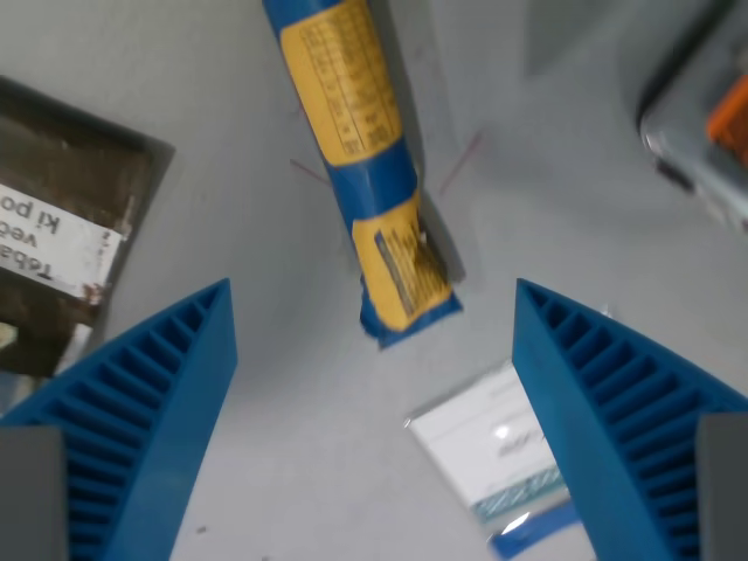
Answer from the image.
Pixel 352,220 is 1.0 in above the work surface.
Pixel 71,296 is 0.0 in above the work surface.
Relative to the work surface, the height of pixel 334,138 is 1.2 in.
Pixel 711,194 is 0.7 in above the work surface.
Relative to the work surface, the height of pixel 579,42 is 0.0 in.
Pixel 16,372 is 0.6 in above the work surface.
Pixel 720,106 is 0.8 in above the work surface.
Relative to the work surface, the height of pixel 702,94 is 0.7 in.
